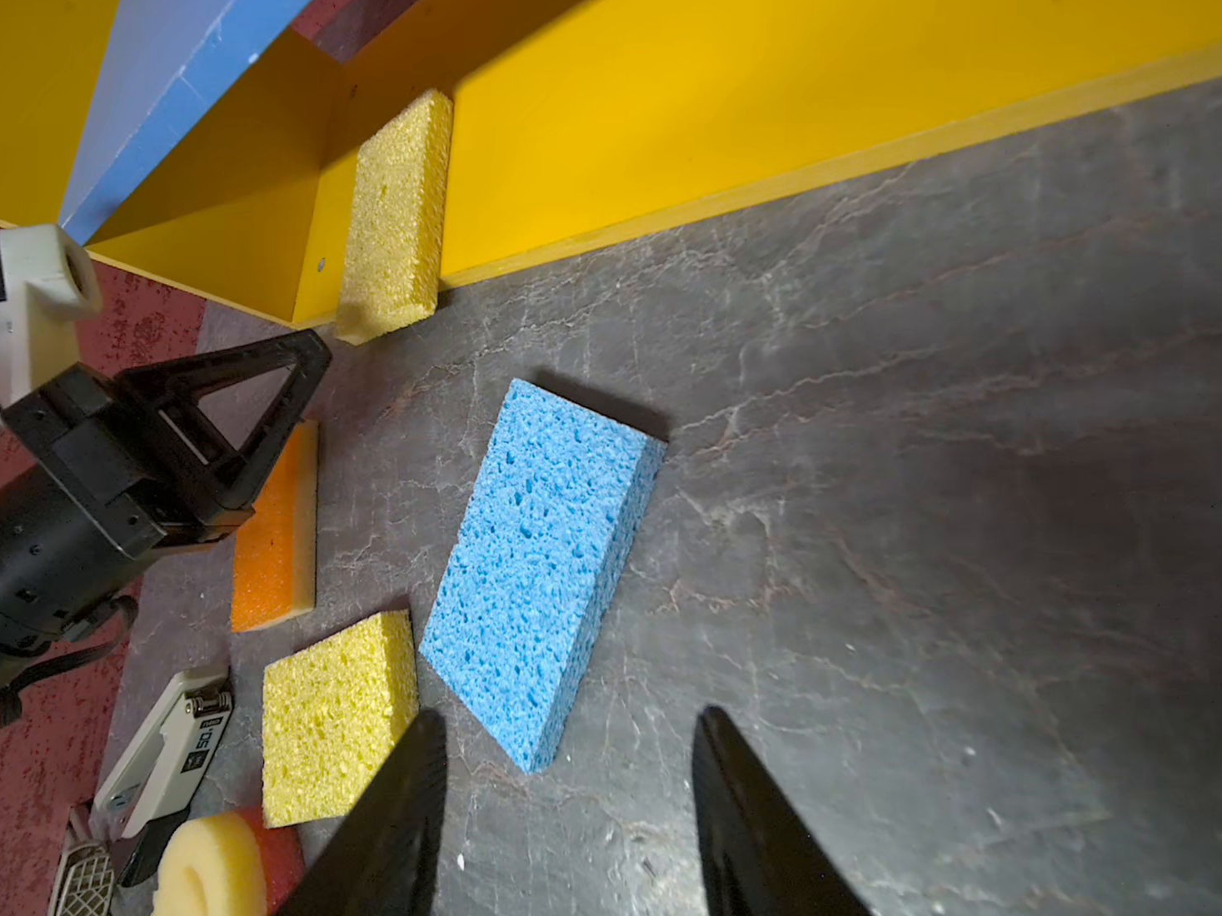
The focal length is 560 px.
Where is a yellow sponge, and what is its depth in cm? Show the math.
Position in the image: (401, 177)
Edge pixels: (382, 333), (414, 101)
Span in pixels = sqrt((414 - 382)**2 + (333 - 101)**2) = 234 px
Real span ~ 12.6 cm
Depth = focal length * real span / span in pixels = 560 * 12.6 / 234 = 30.2 cm
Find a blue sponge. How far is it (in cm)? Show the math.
Position in the image: (562, 490)
Edge pixels: (478, 717), (590, 411)
Span in pixels = sqrt((590 - 478)**2 + (717 - 411)**2) = 326 px
Real span ~ 11.8 cm
Depth = focal length * real span / span in pixels = 560 * 11.8 / 326 = 20.3 cm
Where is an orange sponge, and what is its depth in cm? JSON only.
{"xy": [273, 570], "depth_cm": 33.4}
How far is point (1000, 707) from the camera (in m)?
0.132
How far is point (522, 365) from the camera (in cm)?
26.0
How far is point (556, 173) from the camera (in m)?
0.249
